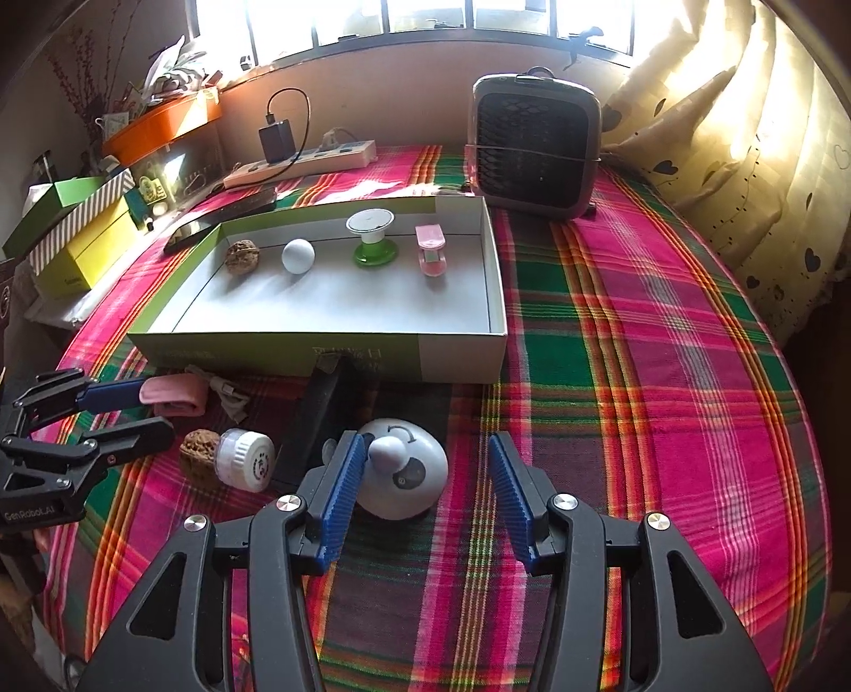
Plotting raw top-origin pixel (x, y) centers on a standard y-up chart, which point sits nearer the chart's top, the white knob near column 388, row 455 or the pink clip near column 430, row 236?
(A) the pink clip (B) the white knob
B
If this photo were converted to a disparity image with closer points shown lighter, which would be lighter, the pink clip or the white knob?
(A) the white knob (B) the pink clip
A
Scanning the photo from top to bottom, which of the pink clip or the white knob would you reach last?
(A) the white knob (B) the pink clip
A
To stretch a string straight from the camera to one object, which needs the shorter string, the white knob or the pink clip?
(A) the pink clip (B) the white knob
B
